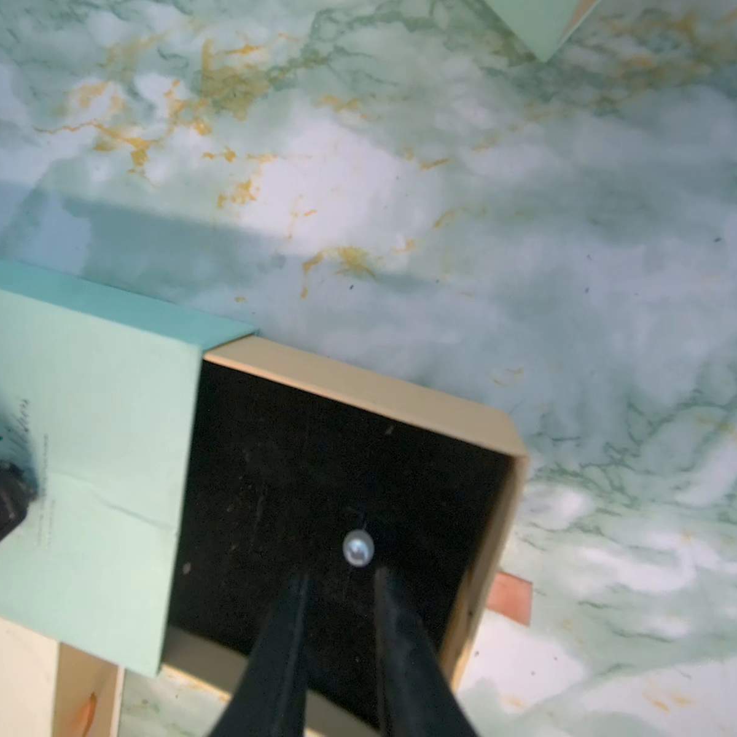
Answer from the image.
Prompt: For a student exercise: find the displacement, in the gripper frame, from the fingertips to the mint-green card sleeve at (47, 370).
Response: Left by 0.075m; up by 0.038m; forward by 0.032m

